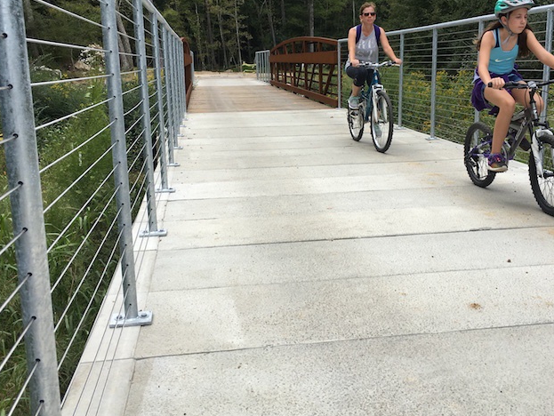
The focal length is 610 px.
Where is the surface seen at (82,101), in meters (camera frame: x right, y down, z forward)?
(-2.86, -1.56, 9.04)

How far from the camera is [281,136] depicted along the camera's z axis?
313 inches

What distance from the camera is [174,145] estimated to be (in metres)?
7.05

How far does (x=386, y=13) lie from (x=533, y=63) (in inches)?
1341

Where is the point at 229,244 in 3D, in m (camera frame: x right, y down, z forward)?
(-0.27, 0.21, 3.59)

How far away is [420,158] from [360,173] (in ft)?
3.08

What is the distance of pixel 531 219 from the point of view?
3884 millimetres

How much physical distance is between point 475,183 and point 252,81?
2094cm

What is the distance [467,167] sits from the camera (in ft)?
16.2

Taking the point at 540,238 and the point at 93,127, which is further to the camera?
the point at 93,127

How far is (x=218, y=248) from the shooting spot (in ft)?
11.6

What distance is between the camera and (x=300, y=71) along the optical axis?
15.0 m

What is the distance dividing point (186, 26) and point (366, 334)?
167 feet

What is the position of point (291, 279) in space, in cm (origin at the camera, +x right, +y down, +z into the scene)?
(7, 35, 303)

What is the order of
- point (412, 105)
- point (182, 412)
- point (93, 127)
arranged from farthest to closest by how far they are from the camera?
point (412, 105) > point (93, 127) > point (182, 412)

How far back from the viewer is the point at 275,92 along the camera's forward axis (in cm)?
1679

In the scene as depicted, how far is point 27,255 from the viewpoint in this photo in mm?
1266

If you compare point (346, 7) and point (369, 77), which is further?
point (346, 7)

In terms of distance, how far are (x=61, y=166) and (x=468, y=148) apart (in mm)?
3422

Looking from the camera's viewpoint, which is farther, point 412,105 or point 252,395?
point 412,105

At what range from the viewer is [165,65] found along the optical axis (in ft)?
18.3

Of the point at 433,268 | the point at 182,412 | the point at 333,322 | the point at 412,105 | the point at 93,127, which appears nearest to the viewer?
the point at 182,412

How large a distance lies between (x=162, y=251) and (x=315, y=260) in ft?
2.87
